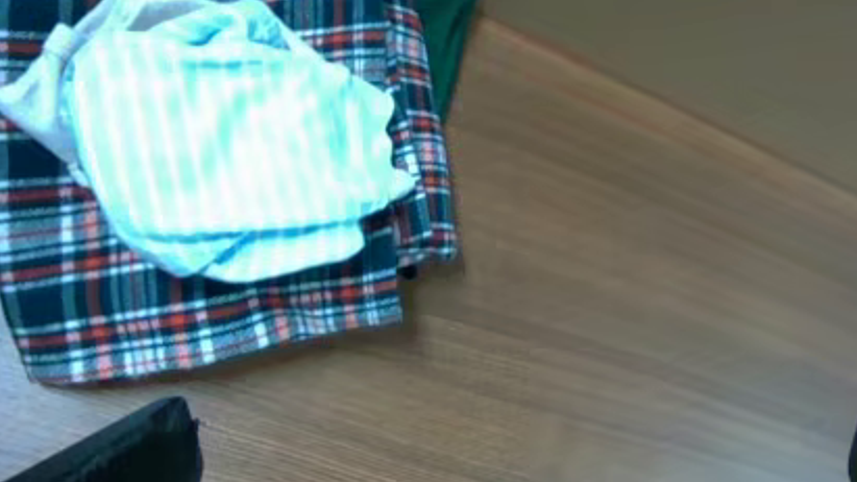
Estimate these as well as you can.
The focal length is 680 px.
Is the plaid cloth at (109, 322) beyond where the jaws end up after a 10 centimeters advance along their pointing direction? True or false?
true
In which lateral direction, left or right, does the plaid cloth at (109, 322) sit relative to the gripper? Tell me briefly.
Left, judging by the image.
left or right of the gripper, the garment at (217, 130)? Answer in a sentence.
That's left.
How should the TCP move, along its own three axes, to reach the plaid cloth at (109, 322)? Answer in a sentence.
It's 21.1 centimeters to the left, 13.5 centimeters down and 20.2 centimeters forward in the gripper's frame.
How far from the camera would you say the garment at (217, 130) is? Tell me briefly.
Depth: 31.4 centimeters.
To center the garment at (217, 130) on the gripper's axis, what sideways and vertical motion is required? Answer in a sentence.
In the gripper frame, pointing the fingers straight at the garment at (217, 130) calls for a shift of 14.6 centimeters to the left and 4.0 centimeters down.
